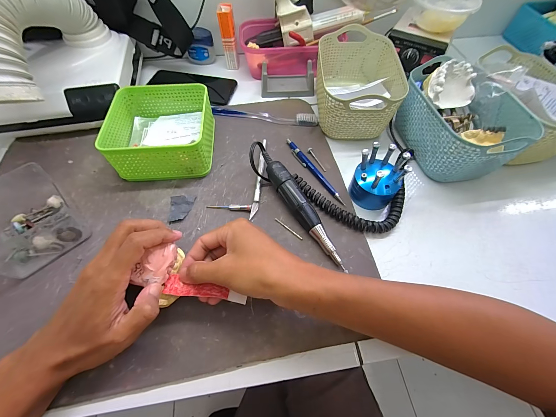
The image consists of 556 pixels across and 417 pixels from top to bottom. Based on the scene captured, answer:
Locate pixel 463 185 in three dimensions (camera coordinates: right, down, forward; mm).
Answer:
(266, -33, 359)

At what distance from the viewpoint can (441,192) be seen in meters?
0.35

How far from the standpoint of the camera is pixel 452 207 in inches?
13.55

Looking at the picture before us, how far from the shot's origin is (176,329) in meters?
0.26

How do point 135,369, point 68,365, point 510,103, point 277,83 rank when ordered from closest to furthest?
point 68,365 < point 135,369 < point 510,103 < point 277,83

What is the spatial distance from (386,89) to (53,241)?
1.624ft

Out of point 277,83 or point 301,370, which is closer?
point 301,370

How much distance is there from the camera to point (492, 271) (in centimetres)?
29.4

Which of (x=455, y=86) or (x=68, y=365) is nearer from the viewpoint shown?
(x=68, y=365)

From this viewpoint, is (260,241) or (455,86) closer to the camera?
(260,241)

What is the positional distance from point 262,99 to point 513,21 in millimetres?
597

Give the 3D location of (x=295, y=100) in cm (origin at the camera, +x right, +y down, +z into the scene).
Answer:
(3.1, -19.4, 45.1)

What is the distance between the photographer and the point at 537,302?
0.914 feet

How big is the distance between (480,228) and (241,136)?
358 mm

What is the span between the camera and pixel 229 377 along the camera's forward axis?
0.785 feet

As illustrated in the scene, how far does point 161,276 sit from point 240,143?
23.3 cm

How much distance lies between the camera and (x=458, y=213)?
0.34 m

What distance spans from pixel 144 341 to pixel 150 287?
6.5cm

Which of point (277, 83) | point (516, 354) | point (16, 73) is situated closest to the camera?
point (516, 354)

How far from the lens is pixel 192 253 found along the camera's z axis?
0.26 meters

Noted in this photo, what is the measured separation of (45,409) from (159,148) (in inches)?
10.56

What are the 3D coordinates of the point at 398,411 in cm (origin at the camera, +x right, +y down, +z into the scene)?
(40.8, 68.6, 84.6)

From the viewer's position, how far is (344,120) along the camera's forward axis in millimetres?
359
